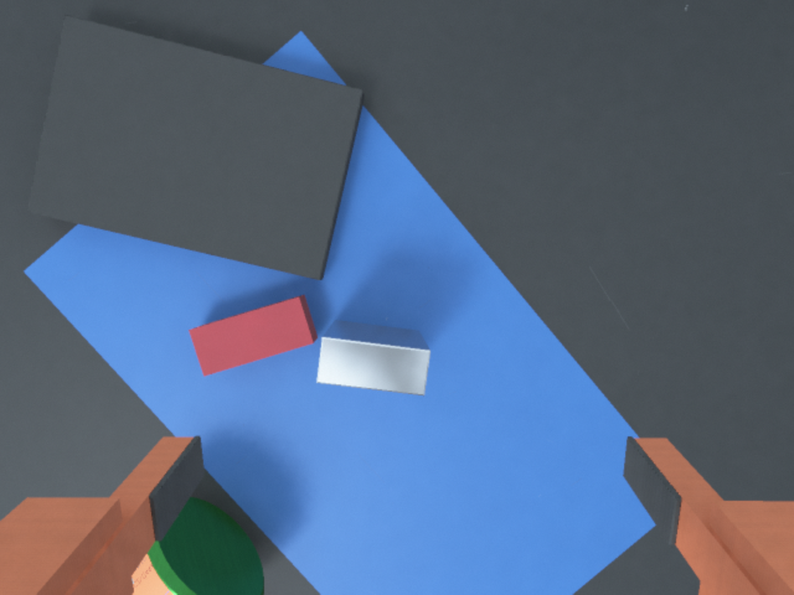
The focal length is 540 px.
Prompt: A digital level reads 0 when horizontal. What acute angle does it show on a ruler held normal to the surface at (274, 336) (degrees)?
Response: 90°.

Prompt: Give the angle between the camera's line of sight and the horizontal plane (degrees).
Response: 86°.

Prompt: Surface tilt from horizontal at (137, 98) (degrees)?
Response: 0°.

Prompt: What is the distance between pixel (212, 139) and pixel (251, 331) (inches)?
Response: 4.6 inches.

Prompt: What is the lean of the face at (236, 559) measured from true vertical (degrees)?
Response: 0°.

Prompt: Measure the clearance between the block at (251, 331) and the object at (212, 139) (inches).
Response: 0.5 inches.

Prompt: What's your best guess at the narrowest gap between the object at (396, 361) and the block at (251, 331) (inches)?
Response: 0.4 inches.

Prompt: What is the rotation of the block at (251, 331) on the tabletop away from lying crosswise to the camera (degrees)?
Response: 17°.

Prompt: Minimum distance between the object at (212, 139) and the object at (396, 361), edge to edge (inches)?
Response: 1.1 inches.

